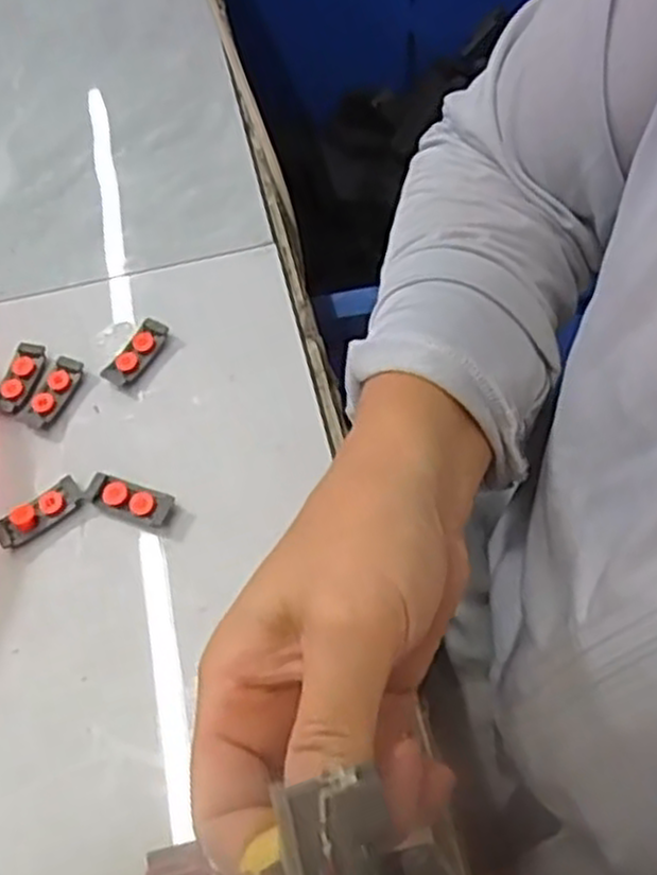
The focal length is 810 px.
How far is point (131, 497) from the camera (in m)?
0.32
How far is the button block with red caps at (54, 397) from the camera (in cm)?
34.9
